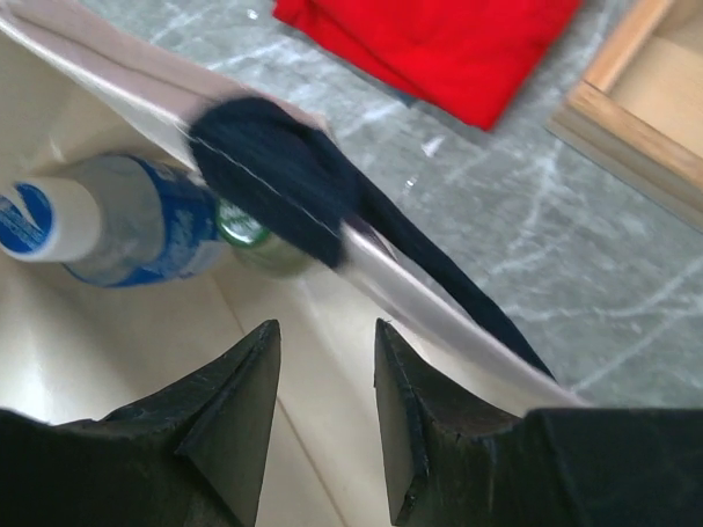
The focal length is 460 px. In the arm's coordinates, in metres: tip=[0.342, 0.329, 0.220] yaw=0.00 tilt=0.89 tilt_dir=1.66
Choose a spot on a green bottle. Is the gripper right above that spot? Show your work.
Green bottle: at (258, 248)
Going straight down, the gripper lands at: (366, 301)
Offset right in the picture ≈ -0.043 m
Offset up in the picture ≈ 0.032 m
Picture right, in the arm's axes = (cos(yaw), sin(yaw)) = (cos(0.00), sin(0.00)) = (1.000, 0.000)
Picture up, in the arm's axes = (-sin(yaw), cos(yaw)) = (0.000, 1.000)
Move = offset right * picture right + offset up * picture up = -0.043 * (1.000, 0.000) + 0.032 * (0.000, 1.000) = (-0.043, 0.032) m
Goal = tip + move = (0.342, 0.329) + (-0.043, 0.032) = (0.299, 0.361) m
Distance to move = sqrt((-0.043)^2 + 0.032^2) = 0.054 m
Lined up (within 0.02 m)? 0.054 >= 0.02, so no
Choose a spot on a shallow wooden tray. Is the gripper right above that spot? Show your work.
Shallow wooden tray: at (631, 116)
Going straight down, the gripper lands at: (366, 301)
Offset right in the picture ≈ 0.170 m
Offset up in the picture ≈ 0.120 m
Picture right, in the arm's axes = (cos(yaw), sin(yaw)) = (cos(0.00), sin(0.00)) = (1.000, 0.000)
Picture up, in the arm's axes = (-sin(yaw), cos(yaw)) = (0.000, 1.000)
Move = offset right * picture right + offset up * picture up = 0.170 * (1.000, 0.000) + 0.120 * (0.000, 1.000) = (0.170, 0.120) m
Goal = tip + move = (0.342, 0.329) + (0.170, 0.120) = (0.512, 0.449) m
Distance to move = sqrt(0.170^2 + 0.120^2) = 0.208 m
Lined up (within 0.02 m)? 0.208 >= 0.02, so no
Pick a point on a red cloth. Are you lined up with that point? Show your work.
Red cloth: at (460, 55)
Going straight down, the gripper lands at: (366, 301)
Offset right in the picture ≈ 0.066 m
Offset up in the picture ≈ 0.168 m
Picture right, in the arm's axes = (cos(yaw), sin(yaw)) = (cos(0.00), sin(0.00)) = (1.000, 0.000)
Picture up, in the arm's axes = (-sin(yaw), cos(yaw)) = (0.000, 1.000)
Move = offset right * picture right + offset up * picture up = 0.066 * (1.000, 0.000) + 0.168 * (0.000, 1.000) = (0.066, 0.168) m
Goal = tip + move = (0.342, 0.329) + (0.066, 0.168) = (0.408, 0.497) m
Distance to move = sqrt(0.066^2 + 0.168^2) = 0.180 m
Lined up (within 0.02 m)? 0.180 >= 0.02, so no
